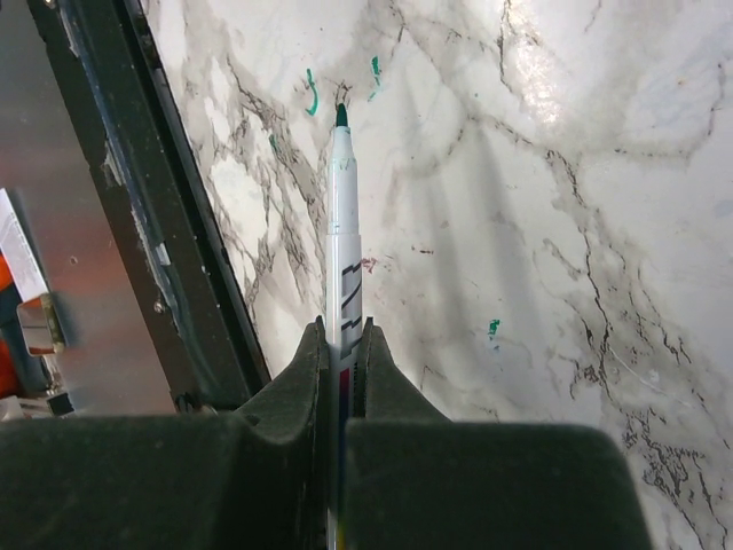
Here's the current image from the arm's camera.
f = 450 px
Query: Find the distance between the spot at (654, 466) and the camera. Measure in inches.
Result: ~5.5 in
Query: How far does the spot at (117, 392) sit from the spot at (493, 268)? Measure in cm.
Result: ~47.2 cm
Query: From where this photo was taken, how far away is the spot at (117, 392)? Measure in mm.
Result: ~484 mm
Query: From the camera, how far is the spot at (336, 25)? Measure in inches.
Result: ~6.8 in
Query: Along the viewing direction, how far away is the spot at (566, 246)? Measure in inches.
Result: ~5.5 in
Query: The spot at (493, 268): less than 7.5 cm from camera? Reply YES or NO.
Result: NO
